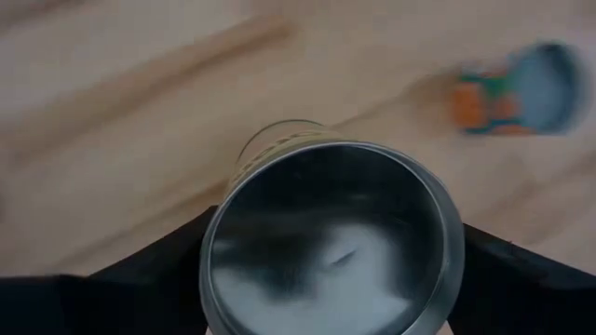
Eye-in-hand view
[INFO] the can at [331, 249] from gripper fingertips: 0.018 metres
